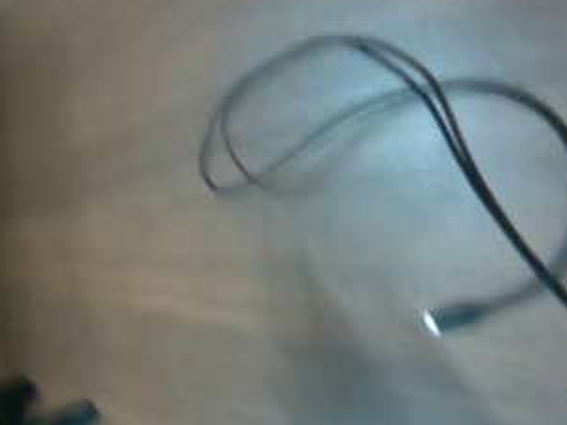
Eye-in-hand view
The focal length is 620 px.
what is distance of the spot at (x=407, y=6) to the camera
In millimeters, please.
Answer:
Looks like 351 millimeters.
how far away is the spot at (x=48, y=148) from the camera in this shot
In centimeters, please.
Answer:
Looks like 73.6 centimeters.
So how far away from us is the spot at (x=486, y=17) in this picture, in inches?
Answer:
About 12.5 inches from the camera.
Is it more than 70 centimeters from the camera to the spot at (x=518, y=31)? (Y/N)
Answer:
N.
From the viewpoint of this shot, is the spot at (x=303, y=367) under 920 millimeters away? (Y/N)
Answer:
Y.
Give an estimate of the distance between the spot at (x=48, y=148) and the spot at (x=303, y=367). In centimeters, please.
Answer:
~45.0 centimeters
